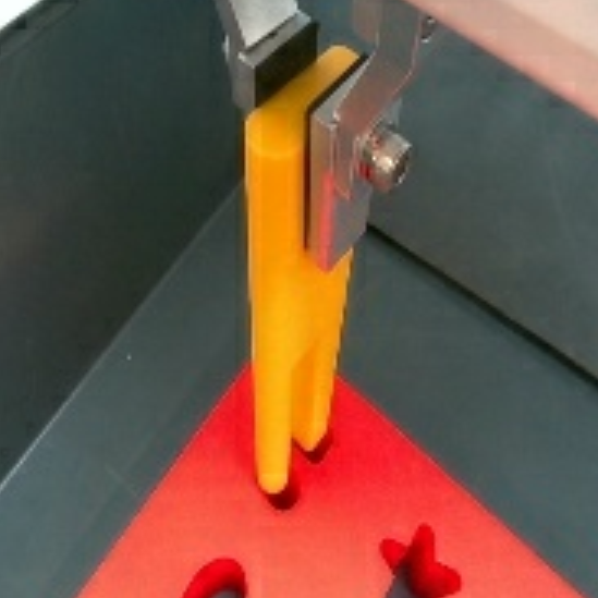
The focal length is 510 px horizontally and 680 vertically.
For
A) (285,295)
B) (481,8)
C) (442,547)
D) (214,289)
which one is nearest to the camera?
(481,8)

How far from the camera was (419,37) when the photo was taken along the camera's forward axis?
10.4 cm

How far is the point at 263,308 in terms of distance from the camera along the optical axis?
162 mm

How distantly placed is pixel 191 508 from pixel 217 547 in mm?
19

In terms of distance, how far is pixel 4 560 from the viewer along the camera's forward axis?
0.269 metres

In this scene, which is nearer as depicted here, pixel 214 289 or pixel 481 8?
pixel 481 8

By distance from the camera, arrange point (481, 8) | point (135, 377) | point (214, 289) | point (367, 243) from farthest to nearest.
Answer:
point (367, 243) → point (214, 289) → point (135, 377) → point (481, 8)

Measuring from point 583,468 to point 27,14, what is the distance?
364 millimetres

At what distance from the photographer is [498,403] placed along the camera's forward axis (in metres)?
0.333

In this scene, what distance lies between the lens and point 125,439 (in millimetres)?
305

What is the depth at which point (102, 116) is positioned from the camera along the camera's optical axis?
289mm

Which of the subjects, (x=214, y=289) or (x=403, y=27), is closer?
(x=403, y=27)

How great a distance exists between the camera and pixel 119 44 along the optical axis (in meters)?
0.286

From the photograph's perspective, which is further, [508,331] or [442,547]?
[508,331]

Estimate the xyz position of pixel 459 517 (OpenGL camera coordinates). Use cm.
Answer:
(7.8, -8.0, -24.8)

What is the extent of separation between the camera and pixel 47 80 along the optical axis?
25.8cm

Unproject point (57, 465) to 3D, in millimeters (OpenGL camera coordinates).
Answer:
(-144, -74, -294)

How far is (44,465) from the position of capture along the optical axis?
0.294 metres

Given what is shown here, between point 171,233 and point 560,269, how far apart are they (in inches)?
10.31

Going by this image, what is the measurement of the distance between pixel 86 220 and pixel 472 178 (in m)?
0.252

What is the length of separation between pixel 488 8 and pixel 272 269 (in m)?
0.090

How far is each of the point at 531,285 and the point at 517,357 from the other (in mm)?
37

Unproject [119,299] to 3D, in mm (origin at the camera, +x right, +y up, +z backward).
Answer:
(-119, 0, -332)
